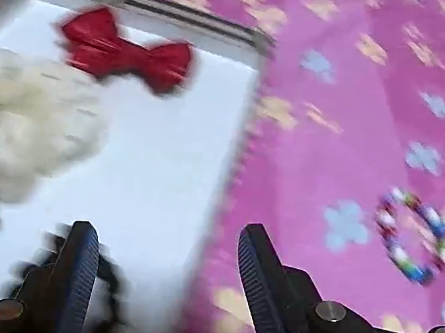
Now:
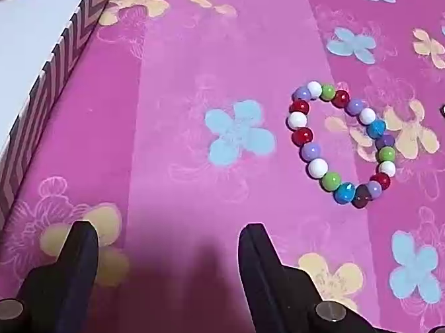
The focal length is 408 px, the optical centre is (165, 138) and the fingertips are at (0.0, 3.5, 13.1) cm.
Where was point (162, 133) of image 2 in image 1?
[295, 223]
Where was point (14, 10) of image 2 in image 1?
[178, 111]
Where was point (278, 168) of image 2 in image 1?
[371, 253]
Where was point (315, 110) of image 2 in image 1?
[397, 212]
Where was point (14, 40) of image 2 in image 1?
[183, 140]
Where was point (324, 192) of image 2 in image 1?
[401, 272]
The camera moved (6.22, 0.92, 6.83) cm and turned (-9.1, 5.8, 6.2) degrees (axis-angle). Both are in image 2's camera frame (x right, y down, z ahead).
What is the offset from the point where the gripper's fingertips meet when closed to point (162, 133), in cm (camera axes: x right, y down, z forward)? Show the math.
Same point in image 1: (295, 223)
Lens distortion: too large to triangulate
Depth ≈ 19.1 cm
Right of the camera = (x - centre x) × depth / focal length = (162 - 165) × 19.1 / 408 = -0.1 cm
Down from the camera = (y - centre y) × depth / focal length = (133 - 138) × 19.1 / 408 = -0.2 cm
Offset = (right, down, depth) - fingertips = (-0.1, -0.2, 19.1) - (0.0, 3.5, 13.1) = (-0.1, -3.7, 6.0) cm
Would closing now pinch that exact spot? no
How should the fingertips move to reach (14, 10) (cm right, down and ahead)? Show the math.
Same point in image 1: (178, 111)
Lens distortion: too large to triangulate
Depth ≈ 21.9 cm
Right of the camera ≈ -8.9 cm
Down from the camera ≈ -7.5 cm
Offset = (right, down, depth) - fingertips = (-8.9, -7.5, 21.9) - (0.0, 3.5, 13.1) = (-8.9, -11.0, 8.8) cm
Would closing now pinch that exact spot? no
